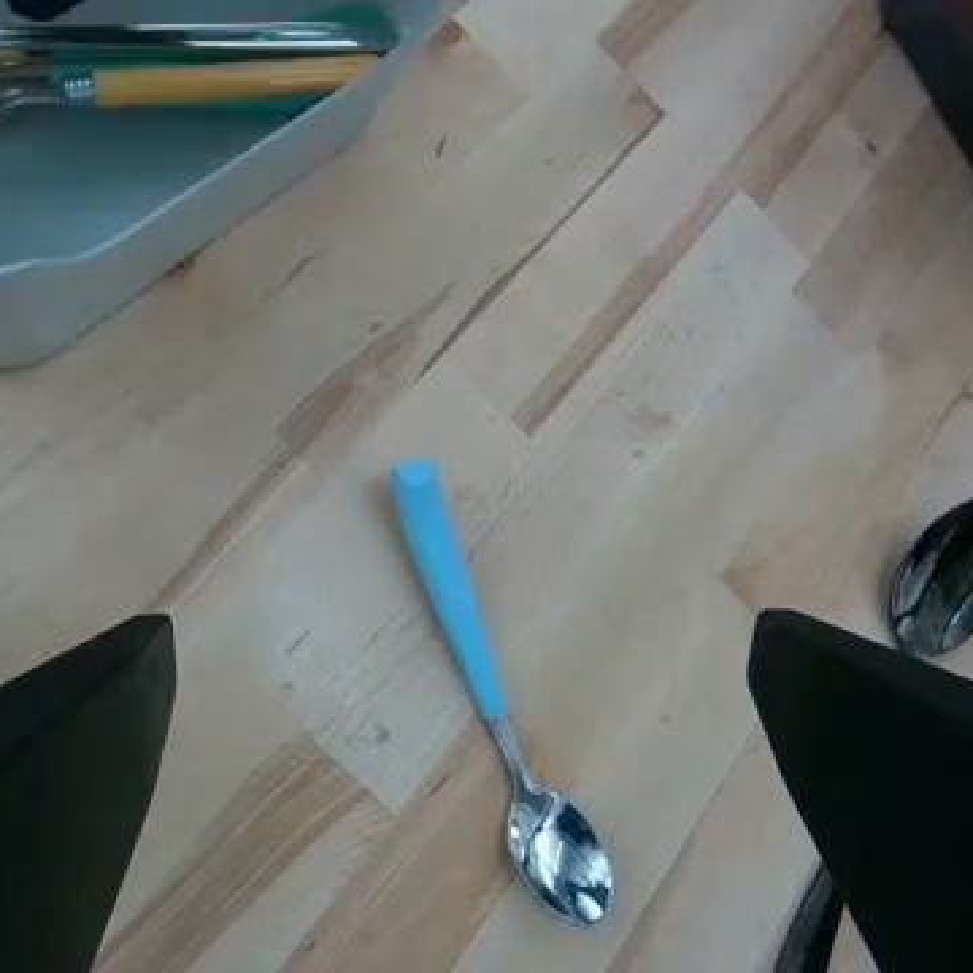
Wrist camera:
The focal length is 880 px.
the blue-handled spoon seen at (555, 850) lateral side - right
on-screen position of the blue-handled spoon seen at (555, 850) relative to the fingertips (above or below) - below
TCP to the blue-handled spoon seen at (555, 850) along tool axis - 0.126 meters
